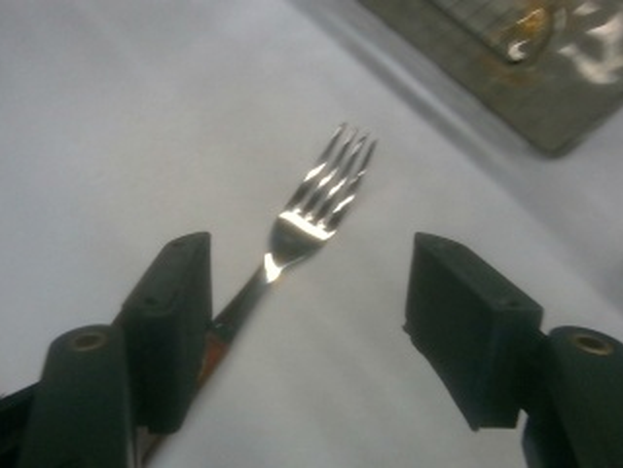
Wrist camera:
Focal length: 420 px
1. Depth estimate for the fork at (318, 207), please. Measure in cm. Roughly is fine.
19 centimeters.
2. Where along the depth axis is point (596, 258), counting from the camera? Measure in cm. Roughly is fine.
18 centimeters.
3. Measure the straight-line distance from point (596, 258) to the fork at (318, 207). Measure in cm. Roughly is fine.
12 centimeters.
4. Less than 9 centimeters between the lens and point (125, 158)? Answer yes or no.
No.
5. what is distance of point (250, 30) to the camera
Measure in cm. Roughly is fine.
22 centimeters.
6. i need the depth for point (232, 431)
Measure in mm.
164 millimeters.
